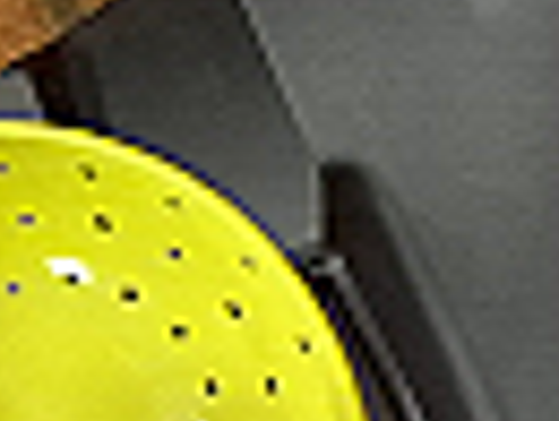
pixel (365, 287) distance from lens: 0.436m.
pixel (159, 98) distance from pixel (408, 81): 0.207m.
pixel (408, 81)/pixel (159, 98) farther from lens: Pixel (159, 98).
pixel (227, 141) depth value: 0.538m.
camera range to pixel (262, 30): 0.482m.
